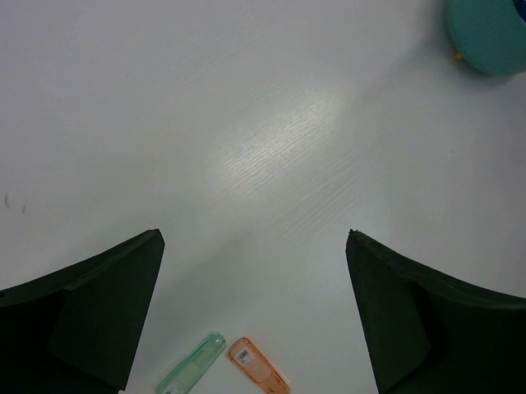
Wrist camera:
In inches, what is the displacement from the camera's optical center to the translucent mint-green plastic stub? Use the axes x right, y down, z forward.

(-3.2, 7.1, 12.9)

To reach the barcode label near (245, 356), what x, y, z offset in inches should be added to the fingertip position? Axes are the camera's: x right, y down, z forward.

(-0.6, 5.9, 7.4)

